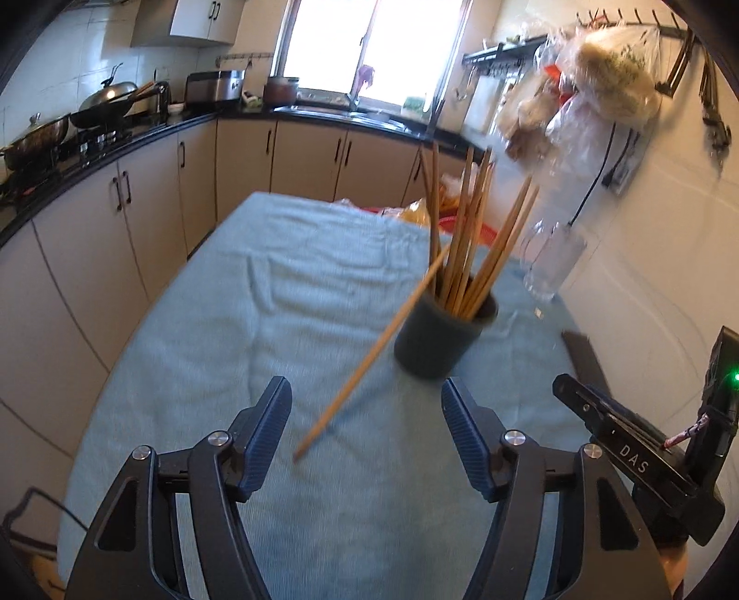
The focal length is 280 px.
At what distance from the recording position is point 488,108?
1.146 meters

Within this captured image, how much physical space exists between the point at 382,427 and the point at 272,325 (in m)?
0.160

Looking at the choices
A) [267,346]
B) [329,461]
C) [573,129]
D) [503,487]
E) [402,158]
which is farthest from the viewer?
[402,158]

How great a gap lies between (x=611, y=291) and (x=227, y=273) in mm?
764

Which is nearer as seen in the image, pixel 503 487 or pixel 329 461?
pixel 503 487

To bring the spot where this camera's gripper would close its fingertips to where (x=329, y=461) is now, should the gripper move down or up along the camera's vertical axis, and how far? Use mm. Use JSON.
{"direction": "down", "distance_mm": 96}

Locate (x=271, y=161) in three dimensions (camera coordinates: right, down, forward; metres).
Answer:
(-0.506, -0.774, 1.301)

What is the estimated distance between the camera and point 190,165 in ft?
3.416

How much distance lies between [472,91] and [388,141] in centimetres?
75.5

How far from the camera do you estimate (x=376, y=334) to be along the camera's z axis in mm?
333

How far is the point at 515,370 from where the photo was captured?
1.130 feet

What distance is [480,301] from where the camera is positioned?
275 millimetres

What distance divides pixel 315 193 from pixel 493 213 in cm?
92.5

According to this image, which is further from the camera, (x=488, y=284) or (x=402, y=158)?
(x=402, y=158)

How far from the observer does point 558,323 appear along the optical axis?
0.460 meters

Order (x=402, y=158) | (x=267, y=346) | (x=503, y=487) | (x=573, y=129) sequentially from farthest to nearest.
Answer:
(x=402, y=158)
(x=573, y=129)
(x=267, y=346)
(x=503, y=487)

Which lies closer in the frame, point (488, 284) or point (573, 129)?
point (488, 284)

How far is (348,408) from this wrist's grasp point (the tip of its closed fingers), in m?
0.141

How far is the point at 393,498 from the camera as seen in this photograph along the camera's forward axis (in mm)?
201

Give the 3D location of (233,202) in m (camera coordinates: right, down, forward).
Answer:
(-0.794, -0.618, 1.464)

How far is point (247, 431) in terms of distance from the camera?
8.0 centimetres

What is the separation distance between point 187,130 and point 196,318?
1.188 meters

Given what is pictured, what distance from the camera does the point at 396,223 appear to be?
56.1cm

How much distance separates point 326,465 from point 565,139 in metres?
0.852

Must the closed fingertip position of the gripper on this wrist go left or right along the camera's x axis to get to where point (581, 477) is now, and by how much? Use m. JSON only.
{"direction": "right", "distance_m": 0.063}

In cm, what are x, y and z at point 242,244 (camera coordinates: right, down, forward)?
(-18.9, -9.6, 39.4)

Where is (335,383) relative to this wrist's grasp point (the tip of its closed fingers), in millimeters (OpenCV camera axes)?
(-31, 40, 142)
